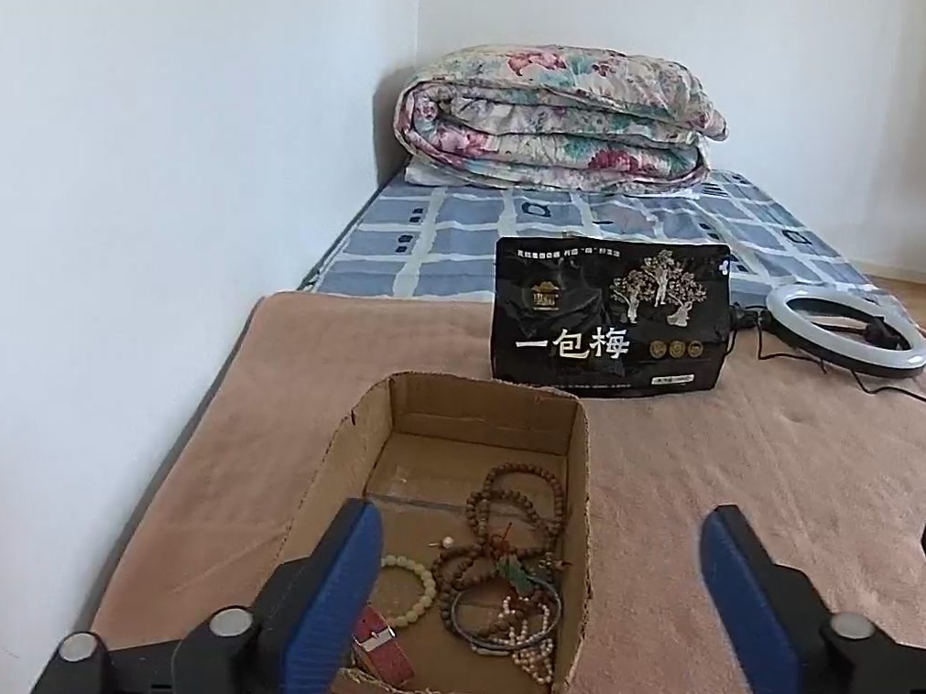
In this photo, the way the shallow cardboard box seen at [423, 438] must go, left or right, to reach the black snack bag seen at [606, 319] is right.
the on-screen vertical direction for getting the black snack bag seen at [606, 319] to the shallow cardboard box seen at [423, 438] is down
